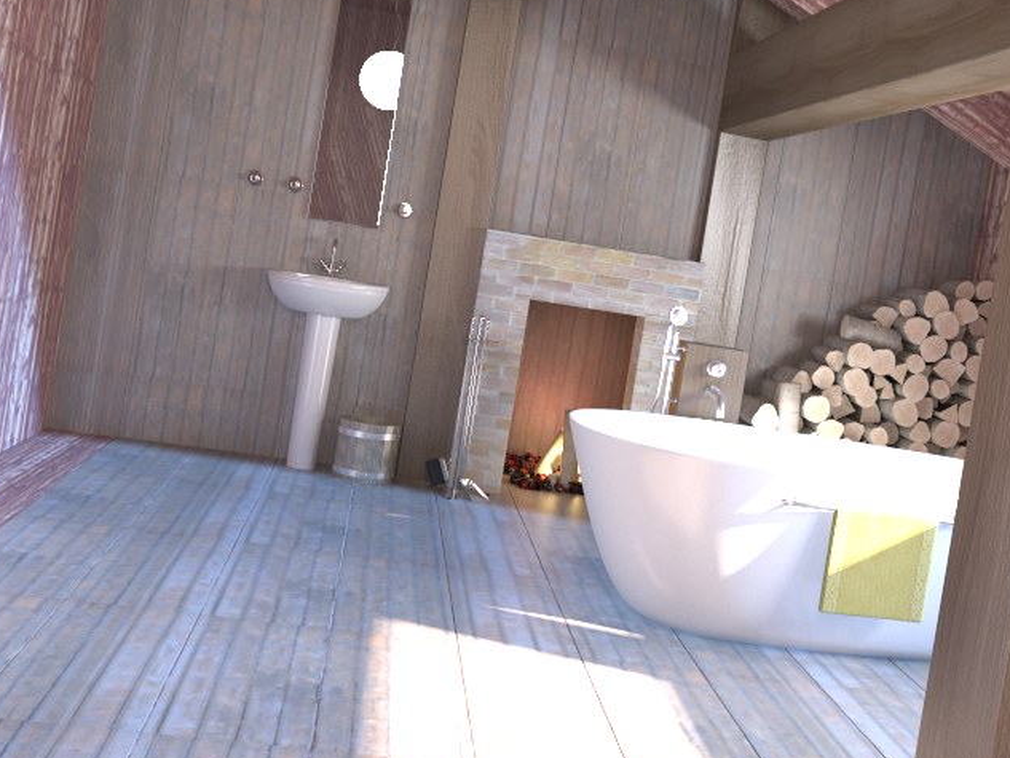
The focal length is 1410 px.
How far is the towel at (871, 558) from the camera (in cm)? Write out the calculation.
Opposite edges: (887, 513), (871, 617)
Actual size: about 35.2 cm
Size in the image = sqrt((887 - 871)^2 + (617 - 513)^2) = 105 px
Distance from the camera = focal length * actual size / size in the image = 1410 * 35.2 / 105 = 472.7 cm
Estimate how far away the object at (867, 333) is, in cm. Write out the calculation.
Opposite edges: (840, 323), (902, 343)
Actual size: about 32.9 cm
Size in the image = sqrt((902 - 840)^2 + (343 - 323)^2) = 65 px
Distance from the camera = focal length * actual size / size in the image = 1410 * 32.9 / 65 = 713.7 cm
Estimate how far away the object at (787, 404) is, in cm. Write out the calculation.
Opposite edges: (789, 382), (789, 432)
Actual size: about 25.1 cm
Size in the image = 432 - 382 = 50 px
Distance from the camera = focal length * actual size / size in the image = 1410 * 25.1 / 50 = 707.8 cm
